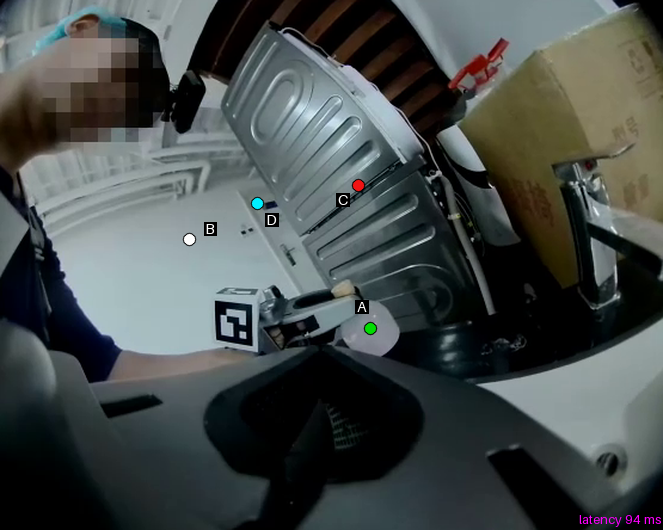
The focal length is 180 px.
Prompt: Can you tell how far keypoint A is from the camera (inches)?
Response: I'd say 9.2 in.

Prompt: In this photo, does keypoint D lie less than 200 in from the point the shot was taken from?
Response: yes

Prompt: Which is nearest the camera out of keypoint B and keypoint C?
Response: Keypoint C.

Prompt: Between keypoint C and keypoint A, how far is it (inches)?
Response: Roughly 16.4 in.

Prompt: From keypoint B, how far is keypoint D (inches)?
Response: It's about 41.0 in.

